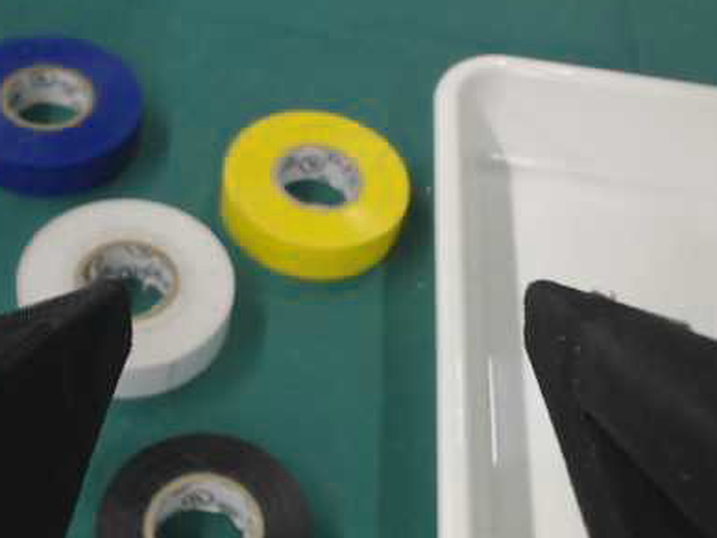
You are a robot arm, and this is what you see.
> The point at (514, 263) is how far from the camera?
18.7 inches
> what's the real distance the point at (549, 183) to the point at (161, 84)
6.7 inches
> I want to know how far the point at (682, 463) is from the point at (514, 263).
14.8 inches
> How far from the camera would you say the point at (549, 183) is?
19.9 inches
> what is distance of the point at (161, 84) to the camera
19.9 inches
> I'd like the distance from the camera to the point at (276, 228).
17.4 inches
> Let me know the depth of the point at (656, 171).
20.2 inches
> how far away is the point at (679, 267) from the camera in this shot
19.2 inches
